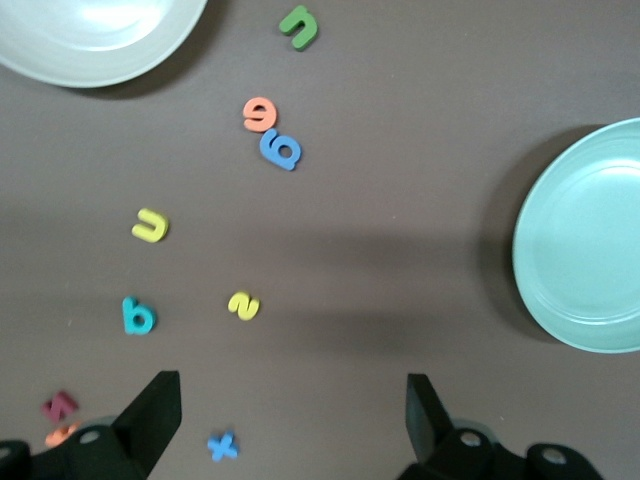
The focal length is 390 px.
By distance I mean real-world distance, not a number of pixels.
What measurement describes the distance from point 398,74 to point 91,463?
30.7 centimetres

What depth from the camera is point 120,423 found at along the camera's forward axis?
114 mm

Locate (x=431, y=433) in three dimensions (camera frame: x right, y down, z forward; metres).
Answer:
(0.033, 0.057, 0.115)

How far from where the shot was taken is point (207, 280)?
1.100ft

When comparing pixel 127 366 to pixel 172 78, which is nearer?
pixel 172 78

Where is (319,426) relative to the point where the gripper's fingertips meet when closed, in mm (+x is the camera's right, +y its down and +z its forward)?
(8, 118, 207)

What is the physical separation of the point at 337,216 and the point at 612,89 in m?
0.25

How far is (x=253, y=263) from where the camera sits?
13.15 inches

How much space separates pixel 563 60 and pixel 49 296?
474 mm

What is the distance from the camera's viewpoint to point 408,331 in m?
0.35

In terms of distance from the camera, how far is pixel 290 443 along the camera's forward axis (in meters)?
0.37

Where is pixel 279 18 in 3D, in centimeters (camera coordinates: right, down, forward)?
(-3.3, -17.1, 29.5)

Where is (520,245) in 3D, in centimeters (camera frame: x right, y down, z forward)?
(16.7, 0.3, 32.5)

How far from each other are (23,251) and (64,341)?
0.281 ft

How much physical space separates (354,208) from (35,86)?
26.7 centimetres

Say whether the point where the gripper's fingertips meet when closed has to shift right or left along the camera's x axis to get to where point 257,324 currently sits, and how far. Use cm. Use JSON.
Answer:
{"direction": "left", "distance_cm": 4.7}

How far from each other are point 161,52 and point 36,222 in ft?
0.58

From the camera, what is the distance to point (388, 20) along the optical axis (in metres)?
0.30

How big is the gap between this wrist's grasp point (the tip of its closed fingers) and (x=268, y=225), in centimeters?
18.3

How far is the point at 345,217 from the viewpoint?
329mm

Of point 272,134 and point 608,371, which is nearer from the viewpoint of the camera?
point 272,134

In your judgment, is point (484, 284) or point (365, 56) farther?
point (484, 284)

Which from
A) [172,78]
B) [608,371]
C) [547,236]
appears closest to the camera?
[172,78]

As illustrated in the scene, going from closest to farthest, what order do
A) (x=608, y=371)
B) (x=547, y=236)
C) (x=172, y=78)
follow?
(x=172, y=78)
(x=547, y=236)
(x=608, y=371)

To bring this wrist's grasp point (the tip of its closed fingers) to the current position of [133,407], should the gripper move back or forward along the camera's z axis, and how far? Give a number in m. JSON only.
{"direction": "back", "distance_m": 0.043}

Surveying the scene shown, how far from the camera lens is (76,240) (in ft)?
1.06

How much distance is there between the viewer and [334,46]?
30.1 centimetres
